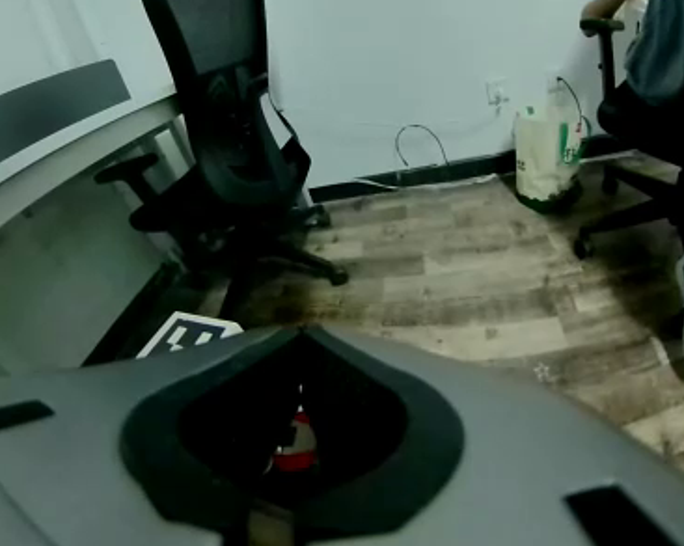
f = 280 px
How far do you reckon the point at 125,232 is from the point at 286,82 (mm)?
=> 926
Would you say the point at 286,82 or the point at 388,172 is farther from the camera?
=> point at 388,172
how far away is the point at 191,176 from the camera in this shot
(in mm)
=> 949
Where along the depth axis is the point at 224,312, counting from the camera (mm)?
=> 920
Is the point at 109,204 out past 2000 mm from the camera? Reply YES or NO.
=> NO
Can you tell me whether the point at 125,232 or the point at 515,6 is closer to the camera?
=> point at 515,6
how far away is the point at 191,176 from the point at 515,6
(in mm)
=> 1380
